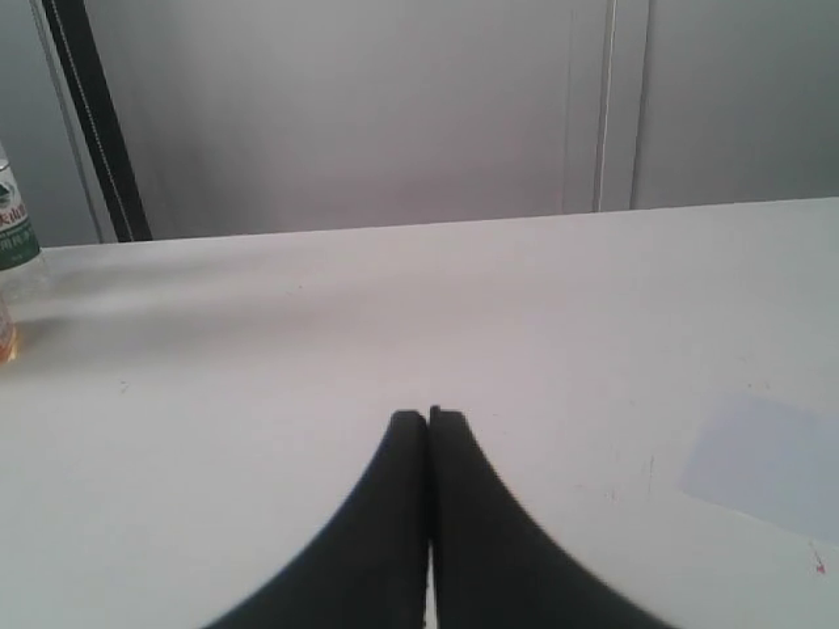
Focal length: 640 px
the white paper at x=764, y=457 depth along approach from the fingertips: 8.6 inches
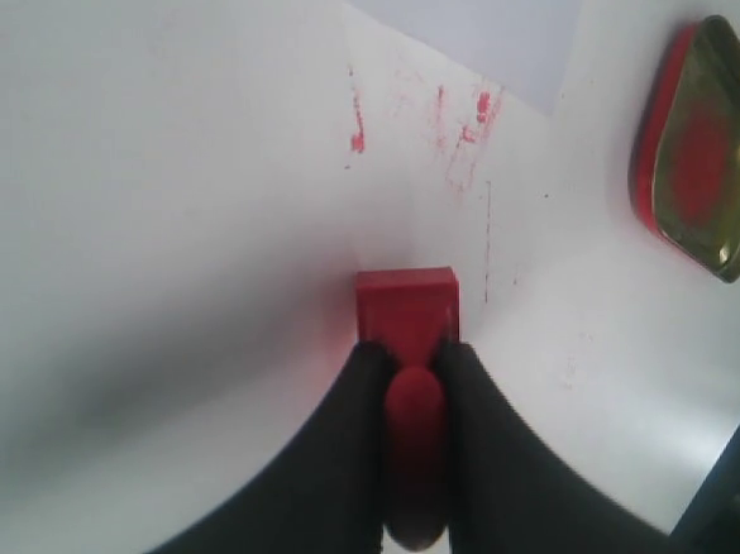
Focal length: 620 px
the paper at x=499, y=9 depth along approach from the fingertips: 2.6 inches
